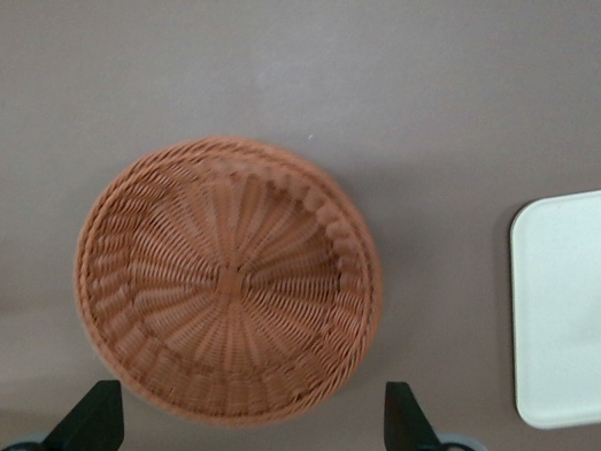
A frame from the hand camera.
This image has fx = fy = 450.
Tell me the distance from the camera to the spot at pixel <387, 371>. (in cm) 49.6 centimeters.
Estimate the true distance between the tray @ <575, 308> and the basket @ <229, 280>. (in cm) 36.9 centimeters.
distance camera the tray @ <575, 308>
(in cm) 47.6 centimeters.
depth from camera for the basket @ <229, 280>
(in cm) 46.1 centimeters.
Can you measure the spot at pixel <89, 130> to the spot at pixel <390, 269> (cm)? 33.6 centimeters.
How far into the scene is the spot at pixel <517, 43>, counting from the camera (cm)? 42.0 centimeters.
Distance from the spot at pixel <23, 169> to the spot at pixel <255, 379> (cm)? 32.5 centimeters.
